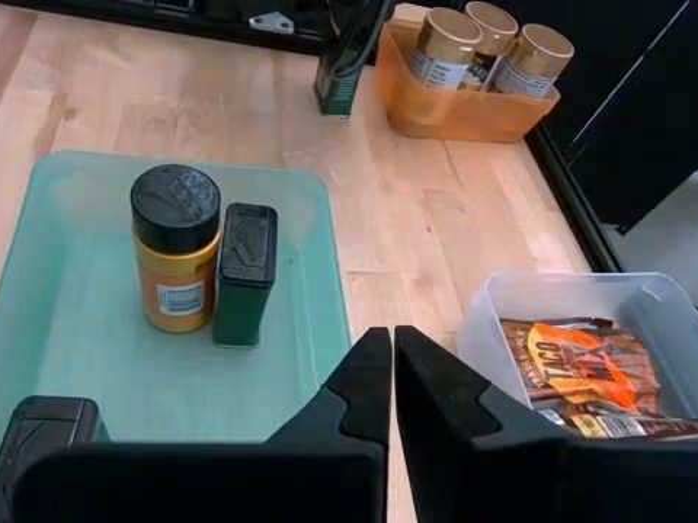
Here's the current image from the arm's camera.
dist the surface at (x=592, y=404) to the surface at (x=361, y=352)? A rough figure will do.
Answer: 30 cm
Give me the range from the camera to the surface at (x=361, y=352). A rough figure will do.
Answer: 9 cm
How far off is the surface at (x=202, y=90) from whoever took this picture? A rough figure will do.
Answer: 46 cm
The surface at (x=404, y=103) is how far from the camera? A rough figure will do.
Answer: 48 cm
how far is the surface at (x=416, y=475) from the surface at (x=298, y=25) in real life
A rough figure will do.
Answer: 56 cm
Which is farther from the spot the photo was taken from, the surface at (x=298, y=25) or the surface at (x=416, y=475)?
Answer: the surface at (x=298, y=25)
